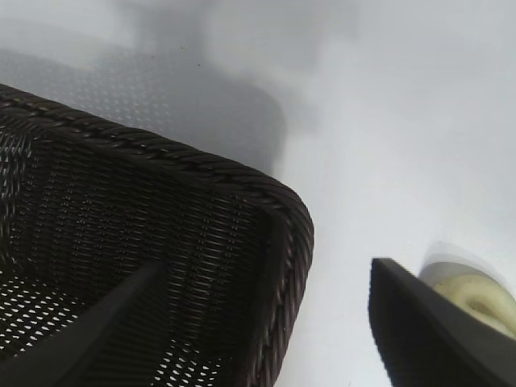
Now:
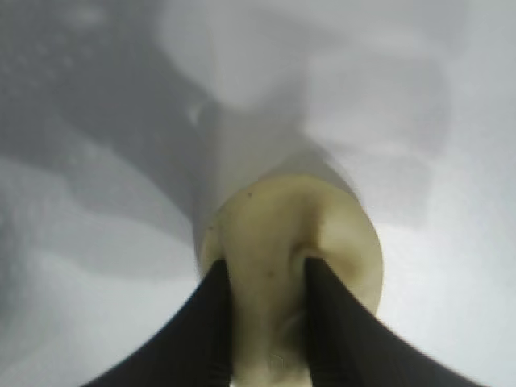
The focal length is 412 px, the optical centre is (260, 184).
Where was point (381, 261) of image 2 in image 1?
out of view
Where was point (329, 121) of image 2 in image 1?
[498, 252]
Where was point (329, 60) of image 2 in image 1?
[504, 226]
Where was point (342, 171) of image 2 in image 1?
[499, 277]
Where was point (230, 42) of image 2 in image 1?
[461, 208]
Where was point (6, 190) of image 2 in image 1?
[339, 244]
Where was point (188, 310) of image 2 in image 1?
on the gripper
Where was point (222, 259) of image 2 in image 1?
on the gripper
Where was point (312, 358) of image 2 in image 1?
on the gripper
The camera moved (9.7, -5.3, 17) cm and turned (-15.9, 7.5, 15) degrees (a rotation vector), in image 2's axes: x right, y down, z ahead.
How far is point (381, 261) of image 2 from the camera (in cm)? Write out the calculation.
In image 1: out of view, so can't triangulate
Estimated depth ≈ 13.7 cm
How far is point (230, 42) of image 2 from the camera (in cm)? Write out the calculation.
In image 1: (461, 208)
Lens distortion: small
Corrected for the turn = (461, 208) rotated by (15.9, -7.5, -15) degrees = (389, 49)
Parallax in x = 389 − 230 = 159 px
Pixels from centre = 389 − 260 = 129 px
Depth = (focal length × move right − pixels from centre × move ahead) ÷ parallax = (412 × 9.7 − 129 × 17) ÷ 159 = (3996.4 − 2193) ÷ 159 = 1803.4 ÷ 159 = 11.3 cm
